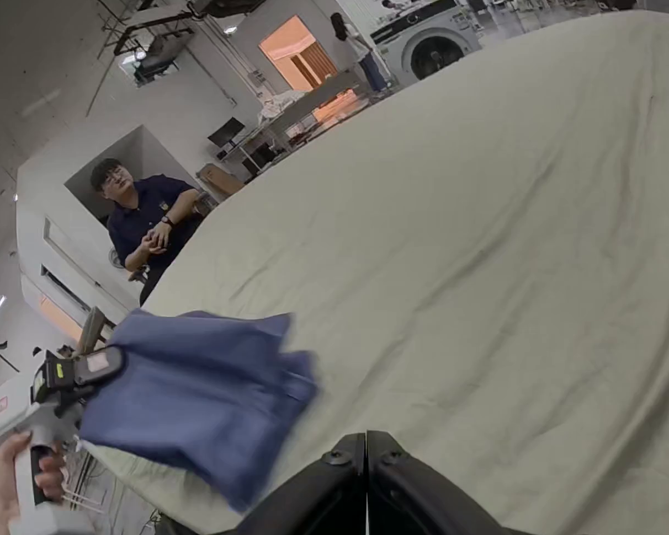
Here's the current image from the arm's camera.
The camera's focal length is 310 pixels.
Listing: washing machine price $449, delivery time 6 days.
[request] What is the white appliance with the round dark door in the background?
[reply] It is a front-loading washing machine.
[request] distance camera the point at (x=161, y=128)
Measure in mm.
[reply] The distance from the camera to the point at (x=161, y=128) is 5054 millimetres.
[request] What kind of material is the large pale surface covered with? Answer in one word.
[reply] Fabric
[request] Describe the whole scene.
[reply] A hand-held gripper device is holding a piece of blue cloth over a large surface covered with a pale, wrinkled sheet. A person in a dark shirt is sitting nearby, and another person stands farther back. The tilted view also shows a desk with a monitor, a washing machine and white walls.
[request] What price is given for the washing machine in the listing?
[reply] $449
